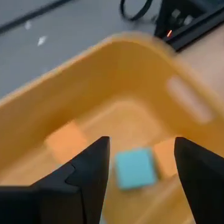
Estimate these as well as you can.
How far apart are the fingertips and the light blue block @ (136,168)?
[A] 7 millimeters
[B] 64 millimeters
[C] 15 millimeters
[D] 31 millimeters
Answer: [B] 64 millimeters
